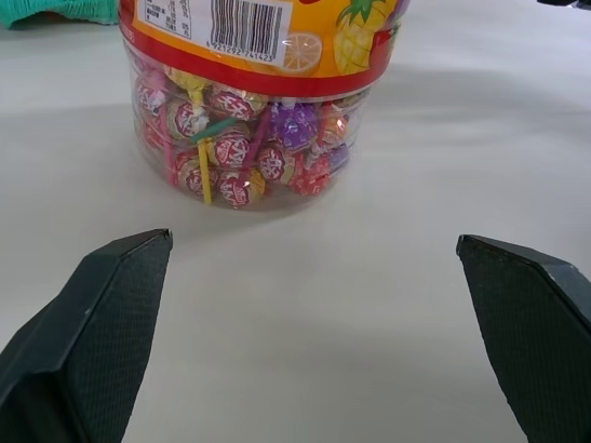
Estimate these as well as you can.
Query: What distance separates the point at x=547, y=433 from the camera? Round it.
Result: 7 centimeters
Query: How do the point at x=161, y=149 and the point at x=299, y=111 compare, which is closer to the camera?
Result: The point at x=299, y=111
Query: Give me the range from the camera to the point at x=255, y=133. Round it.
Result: 19 centimeters
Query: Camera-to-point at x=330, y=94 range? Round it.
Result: 18 centimeters
